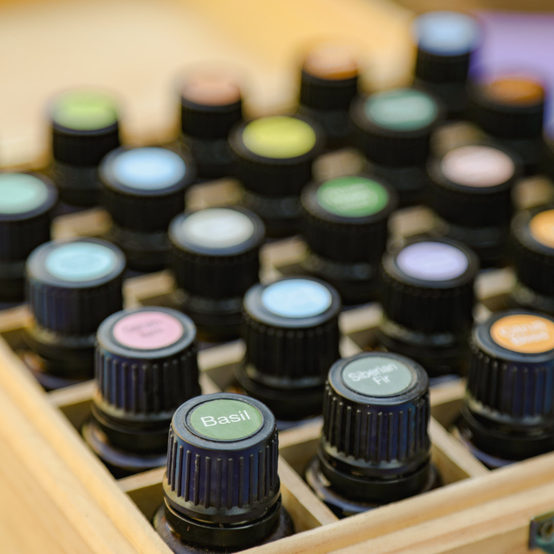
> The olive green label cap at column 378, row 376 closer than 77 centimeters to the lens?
Yes
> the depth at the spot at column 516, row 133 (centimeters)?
The spot at column 516, row 133 sits about 43.3 centimeters away.
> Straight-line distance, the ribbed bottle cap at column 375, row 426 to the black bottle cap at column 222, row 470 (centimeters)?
About 3.3 centimeters.
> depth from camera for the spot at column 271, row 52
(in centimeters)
About 52.3 centimeters from the camera.
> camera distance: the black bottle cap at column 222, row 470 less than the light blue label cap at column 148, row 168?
Yes
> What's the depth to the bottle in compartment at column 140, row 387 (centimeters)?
The bottle in compartment at column 140, row 387 sits about 31.3 centimeters away.
